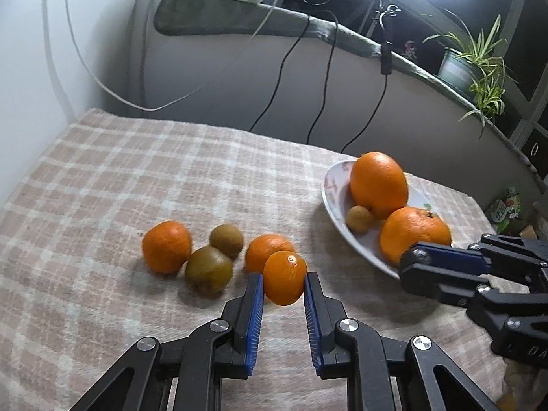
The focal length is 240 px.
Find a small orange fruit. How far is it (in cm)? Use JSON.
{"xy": [285, 269], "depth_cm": 11.7}
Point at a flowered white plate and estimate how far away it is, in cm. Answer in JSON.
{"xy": [335, 187], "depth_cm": 25.7}
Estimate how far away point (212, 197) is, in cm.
22.8
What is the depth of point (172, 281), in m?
0.157
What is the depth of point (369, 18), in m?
0.369
